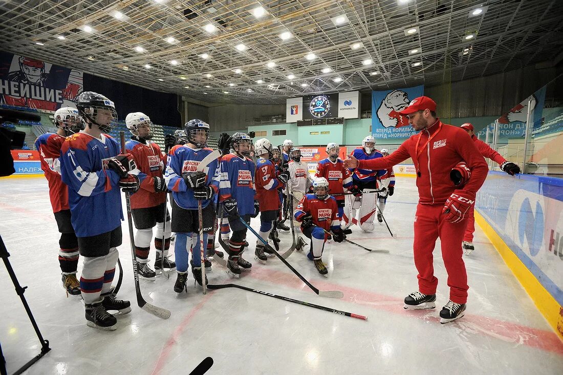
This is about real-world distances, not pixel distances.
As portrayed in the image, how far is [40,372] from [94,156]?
4.77 ft

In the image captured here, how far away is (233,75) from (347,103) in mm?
9261

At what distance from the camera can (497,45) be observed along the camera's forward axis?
12750 mm

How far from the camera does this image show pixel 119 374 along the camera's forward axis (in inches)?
65.3

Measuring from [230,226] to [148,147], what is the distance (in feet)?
4.42

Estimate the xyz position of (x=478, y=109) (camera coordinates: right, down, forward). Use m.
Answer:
(13.16, -5.19, 17.64)

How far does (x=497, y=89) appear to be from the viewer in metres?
17.0

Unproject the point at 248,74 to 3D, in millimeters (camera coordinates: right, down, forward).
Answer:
(-2181, -7489, 17422)

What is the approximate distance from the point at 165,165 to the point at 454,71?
1911 cm

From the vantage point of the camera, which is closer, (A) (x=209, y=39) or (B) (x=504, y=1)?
(B) (x=504, y=1)

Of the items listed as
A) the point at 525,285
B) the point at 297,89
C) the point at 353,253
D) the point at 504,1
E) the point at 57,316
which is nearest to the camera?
the point at 57,316

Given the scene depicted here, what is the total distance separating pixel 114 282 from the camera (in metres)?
2.99

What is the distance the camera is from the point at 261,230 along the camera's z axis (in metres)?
3.79

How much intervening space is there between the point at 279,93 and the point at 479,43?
1363 centimetres

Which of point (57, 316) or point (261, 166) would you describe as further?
point (261, 166)

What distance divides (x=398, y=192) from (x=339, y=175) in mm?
7019

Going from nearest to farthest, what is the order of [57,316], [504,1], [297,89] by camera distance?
[57,316] → [504,1] → [297,89]

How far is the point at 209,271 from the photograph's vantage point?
332cm

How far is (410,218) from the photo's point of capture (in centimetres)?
626

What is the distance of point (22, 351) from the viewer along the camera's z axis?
184cm

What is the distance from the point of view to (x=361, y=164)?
2.75 meters

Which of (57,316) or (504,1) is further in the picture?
(504,1)

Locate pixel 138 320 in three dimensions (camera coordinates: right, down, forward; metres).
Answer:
(-1.21, 1.13, 2.24)
